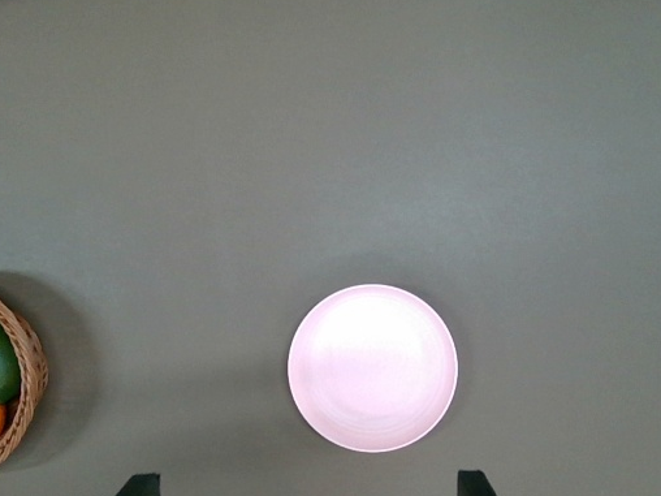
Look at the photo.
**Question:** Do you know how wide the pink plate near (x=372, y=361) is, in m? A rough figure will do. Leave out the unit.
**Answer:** 0.20

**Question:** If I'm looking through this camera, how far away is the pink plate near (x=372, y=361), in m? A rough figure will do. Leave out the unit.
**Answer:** 0.61

